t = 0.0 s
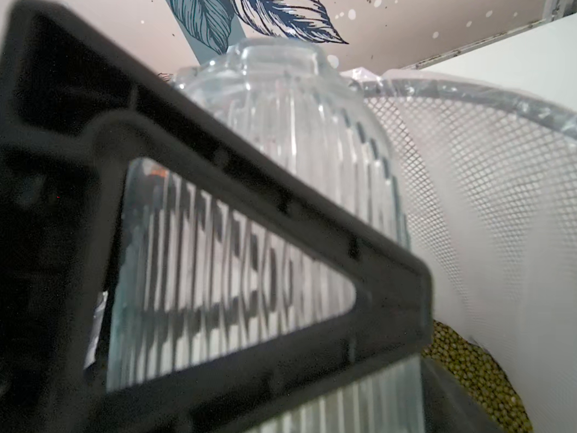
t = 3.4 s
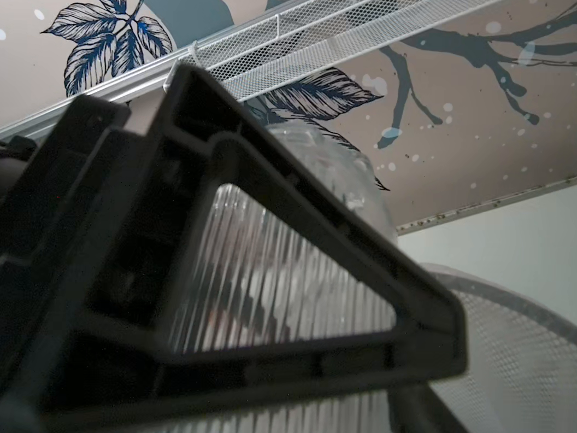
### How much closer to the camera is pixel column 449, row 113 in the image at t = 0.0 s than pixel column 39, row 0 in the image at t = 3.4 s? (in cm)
26.8 cm

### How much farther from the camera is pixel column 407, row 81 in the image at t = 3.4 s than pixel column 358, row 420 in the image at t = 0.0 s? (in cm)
45.8 cm

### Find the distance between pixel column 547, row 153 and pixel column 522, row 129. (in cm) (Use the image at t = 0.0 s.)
About 1.4 cm

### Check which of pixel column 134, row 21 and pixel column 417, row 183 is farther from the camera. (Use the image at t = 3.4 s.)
Pixel column 417, row 183

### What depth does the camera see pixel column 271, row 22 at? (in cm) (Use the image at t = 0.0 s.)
About 51.5 cm

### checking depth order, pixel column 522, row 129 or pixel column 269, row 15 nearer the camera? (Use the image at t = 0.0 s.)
Pixel column 522, row 129

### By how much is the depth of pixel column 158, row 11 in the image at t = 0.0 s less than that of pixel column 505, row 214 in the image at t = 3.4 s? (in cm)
11.1 cm

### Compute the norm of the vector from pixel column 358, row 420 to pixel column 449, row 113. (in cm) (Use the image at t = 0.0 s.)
About 13.7 cm

